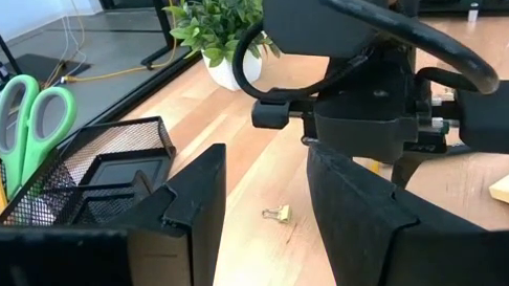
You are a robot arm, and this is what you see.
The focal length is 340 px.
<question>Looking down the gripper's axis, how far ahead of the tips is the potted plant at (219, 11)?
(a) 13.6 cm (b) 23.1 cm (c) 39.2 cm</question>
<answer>c</answer>
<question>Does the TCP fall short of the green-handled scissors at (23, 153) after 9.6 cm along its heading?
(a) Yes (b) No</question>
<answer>a</answer>
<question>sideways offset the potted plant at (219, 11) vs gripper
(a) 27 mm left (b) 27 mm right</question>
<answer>a</answer>
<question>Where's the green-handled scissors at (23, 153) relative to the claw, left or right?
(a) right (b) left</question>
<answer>b</answer>
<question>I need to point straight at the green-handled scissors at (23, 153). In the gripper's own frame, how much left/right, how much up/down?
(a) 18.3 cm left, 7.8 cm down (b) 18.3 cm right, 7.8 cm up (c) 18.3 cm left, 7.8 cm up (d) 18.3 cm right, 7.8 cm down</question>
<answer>a</answer>
